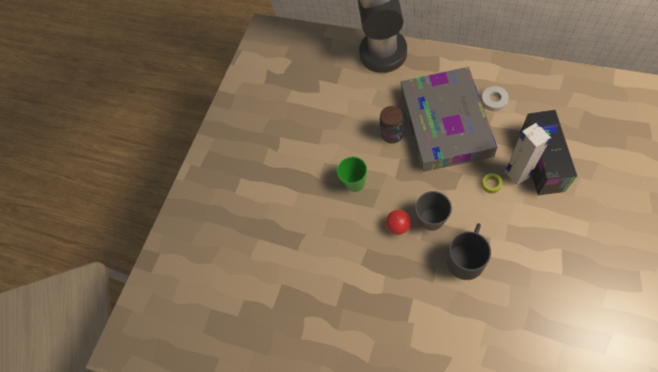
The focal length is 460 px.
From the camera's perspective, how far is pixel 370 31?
118.6 cm

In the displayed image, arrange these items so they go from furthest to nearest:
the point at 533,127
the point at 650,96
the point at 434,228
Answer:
the point at 650,96
the point at 434,228
the point at 533,127

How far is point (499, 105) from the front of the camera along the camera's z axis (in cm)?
120.9

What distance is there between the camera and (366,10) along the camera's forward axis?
1149mm

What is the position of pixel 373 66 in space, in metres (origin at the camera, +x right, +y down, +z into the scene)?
(0.128, -0.341, 1.311)

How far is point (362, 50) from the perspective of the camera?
133.4 cm

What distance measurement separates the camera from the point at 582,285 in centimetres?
101.8

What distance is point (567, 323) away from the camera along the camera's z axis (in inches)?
39.08

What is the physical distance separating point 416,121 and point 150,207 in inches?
58.76

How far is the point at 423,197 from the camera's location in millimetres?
1086

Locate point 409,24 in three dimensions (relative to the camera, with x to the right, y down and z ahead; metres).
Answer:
(0.264, -0.527, 1.499)

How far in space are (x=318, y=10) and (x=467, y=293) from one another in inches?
41.64

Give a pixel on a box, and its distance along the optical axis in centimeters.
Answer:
[527,153], 99.7 centimeters

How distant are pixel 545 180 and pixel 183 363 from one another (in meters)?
0.940

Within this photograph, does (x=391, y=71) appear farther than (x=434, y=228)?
Yes

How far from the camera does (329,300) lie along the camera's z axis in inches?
43.28

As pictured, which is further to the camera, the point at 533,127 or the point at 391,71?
the point at 391,71

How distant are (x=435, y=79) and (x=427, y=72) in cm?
8.8

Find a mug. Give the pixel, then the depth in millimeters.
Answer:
(468, 254), 1083 millimeters

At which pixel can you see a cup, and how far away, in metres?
(353,173), 1.212 metres
